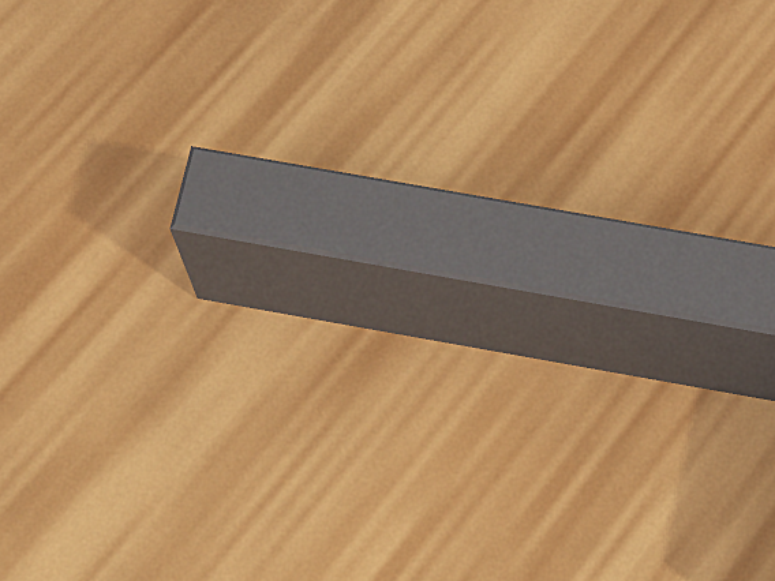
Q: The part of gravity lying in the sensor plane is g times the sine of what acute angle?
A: 19°
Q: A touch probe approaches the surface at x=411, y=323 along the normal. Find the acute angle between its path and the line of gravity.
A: 90°
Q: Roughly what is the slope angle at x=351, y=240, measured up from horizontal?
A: 0°
